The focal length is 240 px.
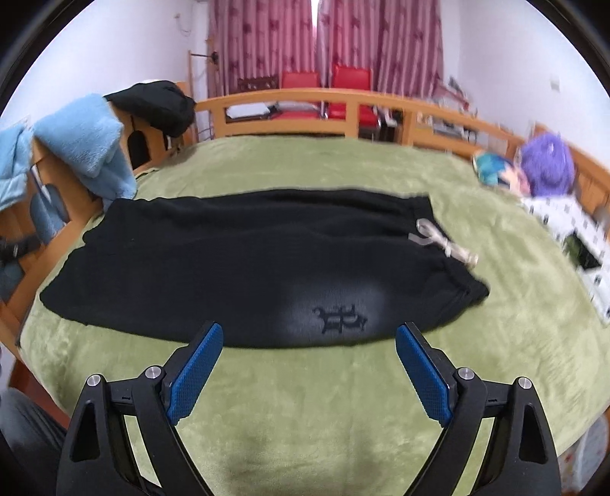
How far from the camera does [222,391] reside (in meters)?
0.237

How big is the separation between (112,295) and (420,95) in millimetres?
2670

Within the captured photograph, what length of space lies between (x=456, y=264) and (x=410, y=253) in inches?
3.96

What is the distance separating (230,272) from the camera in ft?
1.210

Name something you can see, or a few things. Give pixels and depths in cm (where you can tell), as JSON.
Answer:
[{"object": "spotted pillow", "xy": [557, 213]}, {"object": "light drawstring", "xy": [442, 240], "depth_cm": 43.1}, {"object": "purple plush toy", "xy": [545, 168]}, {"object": "dark logo", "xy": [339, 319], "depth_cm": 31.5}, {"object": "wooden bed rail", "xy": [305, 103]}, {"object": "black garment", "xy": [160, 103], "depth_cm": 61.9}]

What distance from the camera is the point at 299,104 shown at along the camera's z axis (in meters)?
1.616

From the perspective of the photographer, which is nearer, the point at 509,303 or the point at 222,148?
the point at 509,303

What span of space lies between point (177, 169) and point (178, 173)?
47 mm

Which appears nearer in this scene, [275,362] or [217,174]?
[275,362]

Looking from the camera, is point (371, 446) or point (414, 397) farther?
point (414, 397)

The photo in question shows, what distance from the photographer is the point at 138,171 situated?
30.31 inches

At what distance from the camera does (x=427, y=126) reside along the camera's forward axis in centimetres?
138.9

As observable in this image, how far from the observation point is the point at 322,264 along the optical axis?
382 millimetres

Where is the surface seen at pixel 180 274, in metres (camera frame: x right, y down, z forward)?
(-0.225, 0.026, 0.370)

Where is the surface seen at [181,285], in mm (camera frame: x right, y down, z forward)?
(-213, 42, 352)

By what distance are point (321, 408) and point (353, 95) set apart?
1.089 meters

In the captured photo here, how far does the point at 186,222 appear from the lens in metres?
0.497

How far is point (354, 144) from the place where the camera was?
925 millimetres
